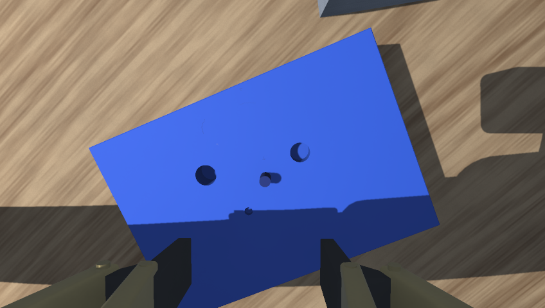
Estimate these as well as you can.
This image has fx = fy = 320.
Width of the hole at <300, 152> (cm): 1
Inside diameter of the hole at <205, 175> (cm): 1
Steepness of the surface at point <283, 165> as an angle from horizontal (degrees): 0
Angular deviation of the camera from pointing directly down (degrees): 9
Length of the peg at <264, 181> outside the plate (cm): 1
